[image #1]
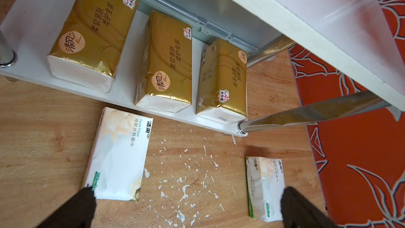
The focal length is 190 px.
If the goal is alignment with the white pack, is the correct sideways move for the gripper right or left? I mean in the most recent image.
right
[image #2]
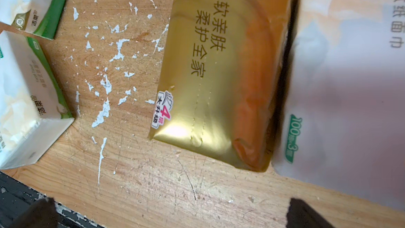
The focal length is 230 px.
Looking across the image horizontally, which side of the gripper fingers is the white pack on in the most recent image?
right
